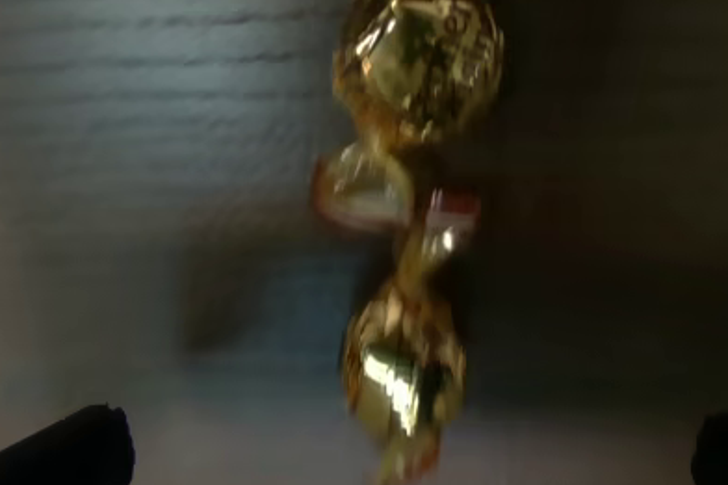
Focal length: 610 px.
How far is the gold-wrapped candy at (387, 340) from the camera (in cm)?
10.1
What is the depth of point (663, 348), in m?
0.109
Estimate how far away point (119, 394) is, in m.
0.112
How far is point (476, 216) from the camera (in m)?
0.093
